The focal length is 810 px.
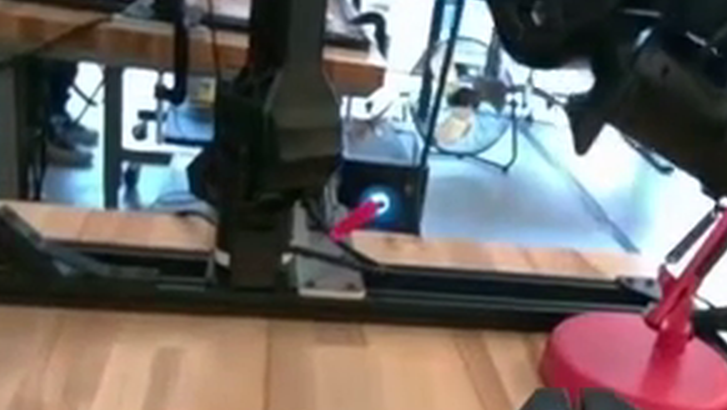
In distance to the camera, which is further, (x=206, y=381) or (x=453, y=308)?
(x=453, y=308)

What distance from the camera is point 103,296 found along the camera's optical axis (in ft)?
1.99

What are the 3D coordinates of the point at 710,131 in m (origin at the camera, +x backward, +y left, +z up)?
(-0.362, -0.161, 0.035)

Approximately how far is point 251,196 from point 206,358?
114 millimetres

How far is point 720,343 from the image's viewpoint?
62.3 centimetres

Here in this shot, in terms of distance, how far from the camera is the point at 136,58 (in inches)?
61.28

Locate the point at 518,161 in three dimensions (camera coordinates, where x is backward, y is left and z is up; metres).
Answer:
(-3.968, -0.767, 0.215)

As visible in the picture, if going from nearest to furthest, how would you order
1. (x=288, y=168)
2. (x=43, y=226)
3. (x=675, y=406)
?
(x=675, y=406) → (x=288, y=168) → (x=43, y=226)

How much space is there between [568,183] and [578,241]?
733 millimetres

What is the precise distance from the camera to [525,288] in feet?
2.24

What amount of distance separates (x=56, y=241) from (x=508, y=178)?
314.2 centimetres

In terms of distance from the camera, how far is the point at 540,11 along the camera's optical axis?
0.39 metres

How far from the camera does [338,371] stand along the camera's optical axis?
22.04 inches

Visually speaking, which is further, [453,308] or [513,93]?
[513,93]

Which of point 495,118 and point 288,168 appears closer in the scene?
point 288,168

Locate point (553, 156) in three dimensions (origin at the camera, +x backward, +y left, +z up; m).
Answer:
(-4.094, -0.972, 0.251)

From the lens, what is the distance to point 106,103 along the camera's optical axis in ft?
8.59

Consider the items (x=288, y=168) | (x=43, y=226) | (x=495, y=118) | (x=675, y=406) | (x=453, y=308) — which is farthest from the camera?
(x=495, y=118)

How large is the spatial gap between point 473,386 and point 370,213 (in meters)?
0.23

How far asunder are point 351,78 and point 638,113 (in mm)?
1255

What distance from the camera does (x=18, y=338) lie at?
0.56 m

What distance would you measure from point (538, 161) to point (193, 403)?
364.6 cm

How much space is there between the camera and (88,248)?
0.66 metres
